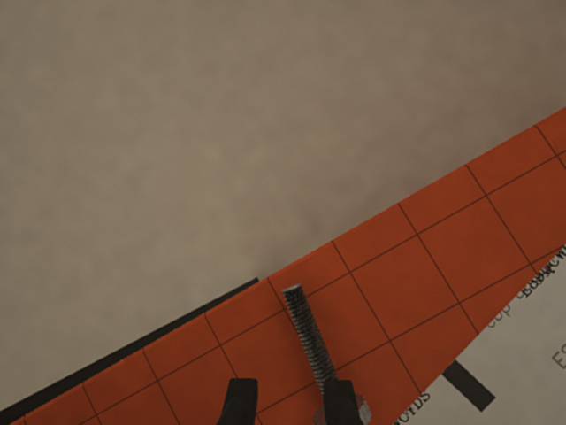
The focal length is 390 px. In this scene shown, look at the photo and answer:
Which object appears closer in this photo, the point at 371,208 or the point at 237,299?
the point at 237,299

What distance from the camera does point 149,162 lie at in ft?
3.938

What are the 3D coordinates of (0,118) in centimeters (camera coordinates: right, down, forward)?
(-92.5, -30.8, 126.9)

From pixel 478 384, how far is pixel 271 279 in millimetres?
122

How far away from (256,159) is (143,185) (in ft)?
1.185

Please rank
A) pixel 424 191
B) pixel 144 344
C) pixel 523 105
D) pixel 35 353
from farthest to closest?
pixel 35 353 → pixel 523 105 → pixel 144 344 → pixel 424 191

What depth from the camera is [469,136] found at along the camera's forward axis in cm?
109.8

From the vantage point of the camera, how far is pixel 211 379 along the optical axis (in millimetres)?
219

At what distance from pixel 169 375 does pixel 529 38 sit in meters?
1.302

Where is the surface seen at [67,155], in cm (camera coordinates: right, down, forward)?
(-68.5, -18.1, 123.3)

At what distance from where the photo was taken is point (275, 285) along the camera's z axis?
21.9 centimetres

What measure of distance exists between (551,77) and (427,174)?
43.4cm

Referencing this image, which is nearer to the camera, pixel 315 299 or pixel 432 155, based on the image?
pixel 315 299

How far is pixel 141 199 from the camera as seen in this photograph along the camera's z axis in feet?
3.919

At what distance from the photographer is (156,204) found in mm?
1188

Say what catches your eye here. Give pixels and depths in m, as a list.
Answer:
- bolt (316,349): 0.195 m

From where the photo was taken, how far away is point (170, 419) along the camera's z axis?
0.220 metres

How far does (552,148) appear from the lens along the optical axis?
0.682 feet
